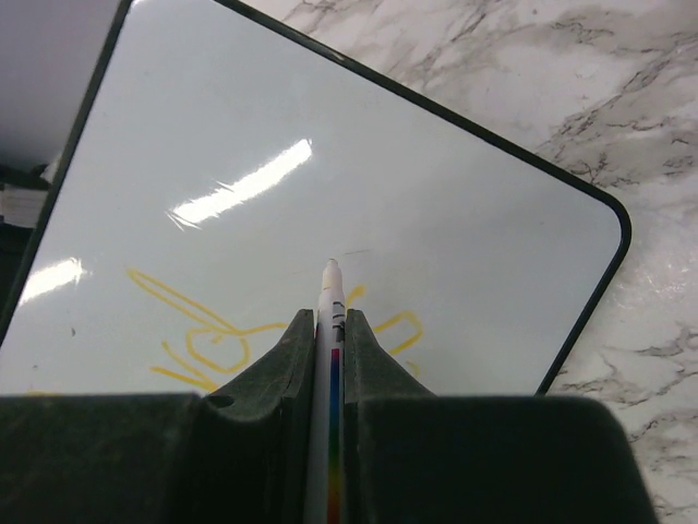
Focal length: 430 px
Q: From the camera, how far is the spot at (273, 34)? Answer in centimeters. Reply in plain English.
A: Along the camera's viewing axis, the spot at (273, 34) is 21.6 centimeters out.
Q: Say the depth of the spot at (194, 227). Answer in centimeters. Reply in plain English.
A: The estimated depth of the spot at (194, 227) from the camera is 22.9 centimeters.
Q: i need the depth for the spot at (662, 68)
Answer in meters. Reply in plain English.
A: The spot at (662, 68) is at a depth of 0.261 meters.
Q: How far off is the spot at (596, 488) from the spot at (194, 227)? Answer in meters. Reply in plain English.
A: The Euclidean distance from the spot at (194, 227) to the spot at (596, 488) measures 0.226 meters.
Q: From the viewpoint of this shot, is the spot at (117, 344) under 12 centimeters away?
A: no
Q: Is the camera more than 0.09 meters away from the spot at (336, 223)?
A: yes
